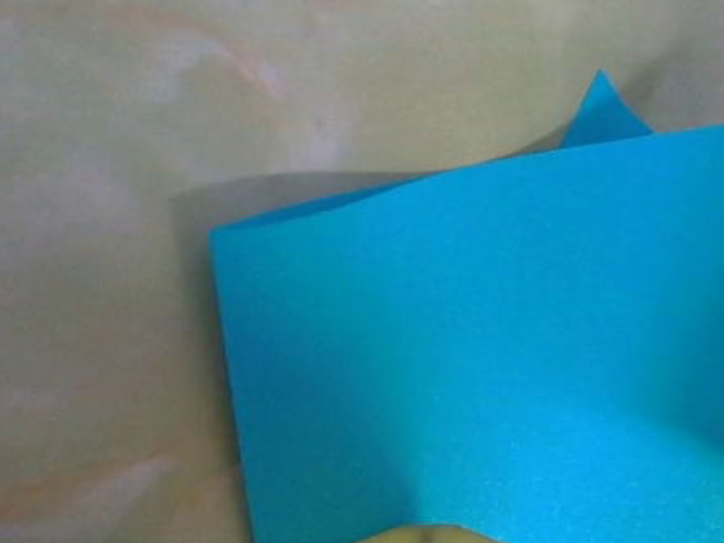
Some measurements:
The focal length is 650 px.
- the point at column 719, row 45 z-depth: 0.127 metres
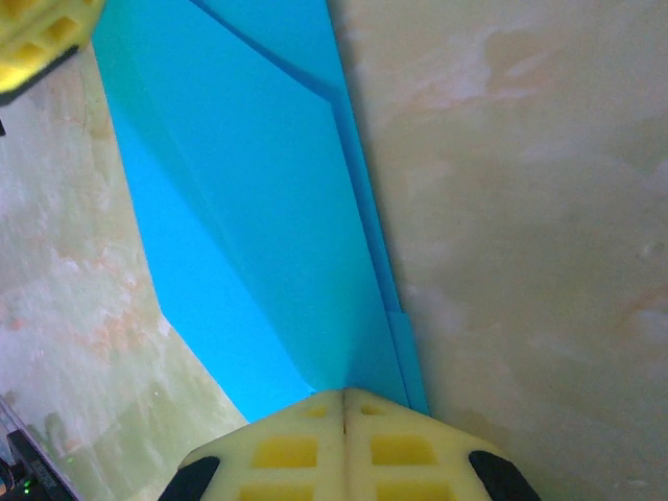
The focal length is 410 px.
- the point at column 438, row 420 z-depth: 0.080 metres
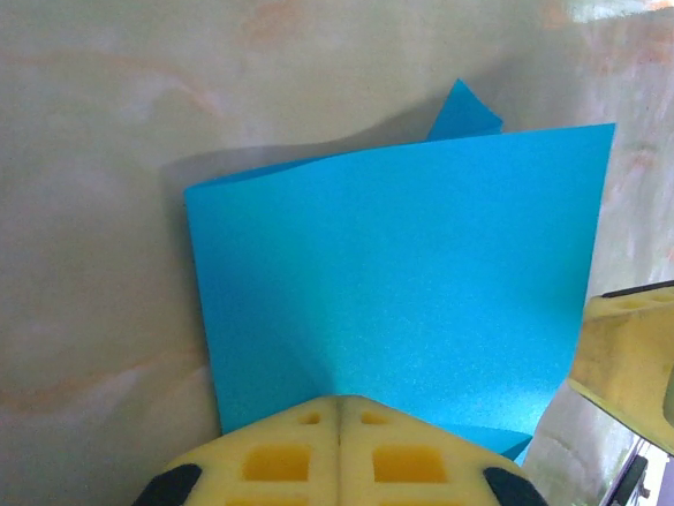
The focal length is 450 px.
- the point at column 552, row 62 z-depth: 0.134 metres
